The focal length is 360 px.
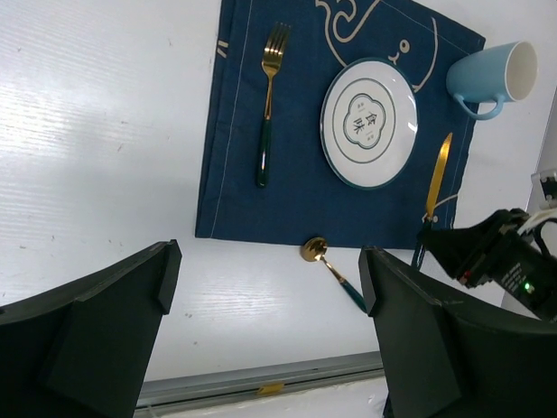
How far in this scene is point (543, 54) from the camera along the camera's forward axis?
27.04 inches

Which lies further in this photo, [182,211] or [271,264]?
[271,264]

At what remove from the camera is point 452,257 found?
1.436 ft

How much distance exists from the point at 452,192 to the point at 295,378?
0.413 meters

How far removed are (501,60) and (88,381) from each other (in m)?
0.587

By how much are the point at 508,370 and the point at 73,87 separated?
0.391 metres

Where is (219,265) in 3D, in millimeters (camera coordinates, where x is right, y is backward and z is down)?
(-73, -441, 71)

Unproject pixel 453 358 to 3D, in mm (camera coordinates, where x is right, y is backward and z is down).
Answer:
(37, -73, 31)

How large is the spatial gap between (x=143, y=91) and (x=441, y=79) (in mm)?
455

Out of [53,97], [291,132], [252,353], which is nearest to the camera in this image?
[53,97]

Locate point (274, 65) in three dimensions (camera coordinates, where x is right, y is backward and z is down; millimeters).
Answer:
(-4, -425, -171)

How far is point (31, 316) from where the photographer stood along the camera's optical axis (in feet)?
0.239

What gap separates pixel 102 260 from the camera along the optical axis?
1.233 feet

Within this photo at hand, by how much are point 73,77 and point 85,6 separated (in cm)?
6.5

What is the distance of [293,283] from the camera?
500 millimetres

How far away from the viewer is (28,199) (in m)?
0.335

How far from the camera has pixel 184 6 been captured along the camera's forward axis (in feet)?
1.214

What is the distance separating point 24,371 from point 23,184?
33.1cm

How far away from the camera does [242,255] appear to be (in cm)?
45.4

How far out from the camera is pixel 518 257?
0.376 metres

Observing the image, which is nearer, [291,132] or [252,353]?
[291,132]

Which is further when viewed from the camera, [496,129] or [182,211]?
[496,129]

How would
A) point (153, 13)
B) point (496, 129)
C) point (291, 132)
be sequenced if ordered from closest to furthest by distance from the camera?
point (153, 13) < point (291, 132) < point (496, 129)
